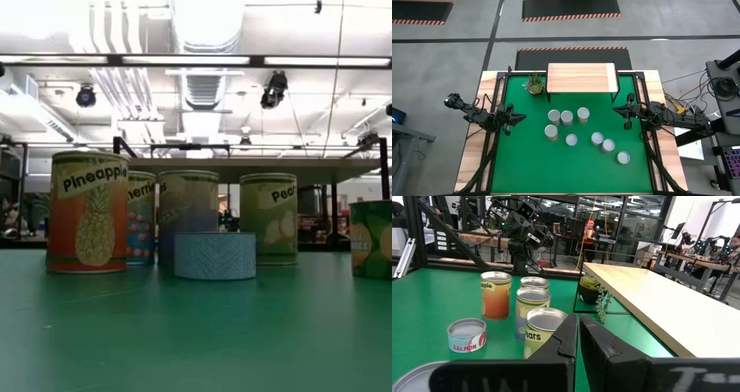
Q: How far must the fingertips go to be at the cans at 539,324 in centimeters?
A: Estimated at 16.7 cm.
